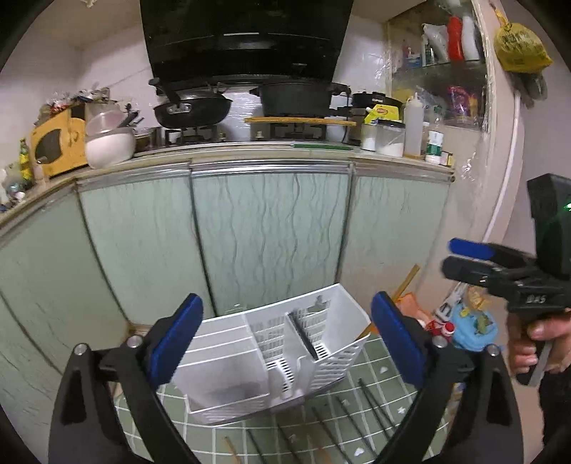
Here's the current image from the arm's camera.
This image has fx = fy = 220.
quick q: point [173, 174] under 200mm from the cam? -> Nope
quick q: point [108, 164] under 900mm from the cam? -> Yep
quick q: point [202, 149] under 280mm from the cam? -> Nope
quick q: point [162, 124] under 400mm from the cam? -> Nope
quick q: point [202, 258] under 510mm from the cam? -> Nope
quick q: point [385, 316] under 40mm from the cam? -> Nope
